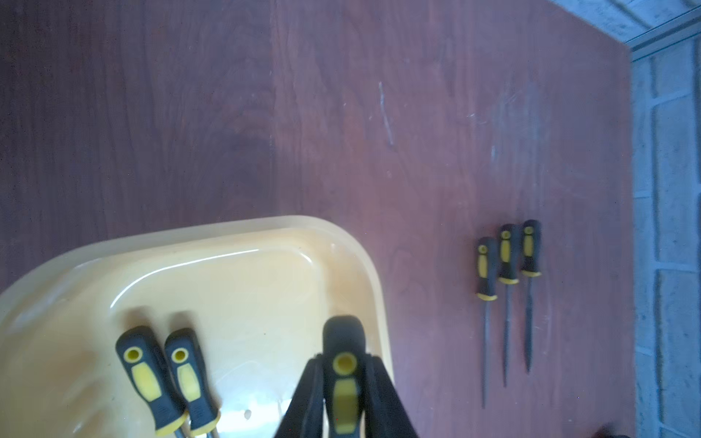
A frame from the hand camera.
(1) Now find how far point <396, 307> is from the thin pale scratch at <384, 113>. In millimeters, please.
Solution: 166
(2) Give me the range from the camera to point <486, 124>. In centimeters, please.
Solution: 27.8
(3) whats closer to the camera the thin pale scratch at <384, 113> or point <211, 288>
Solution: point <211, 288>
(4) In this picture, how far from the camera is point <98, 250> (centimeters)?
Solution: 9.6
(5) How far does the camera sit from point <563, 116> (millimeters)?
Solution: 340
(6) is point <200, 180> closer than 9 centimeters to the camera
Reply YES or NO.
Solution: NO
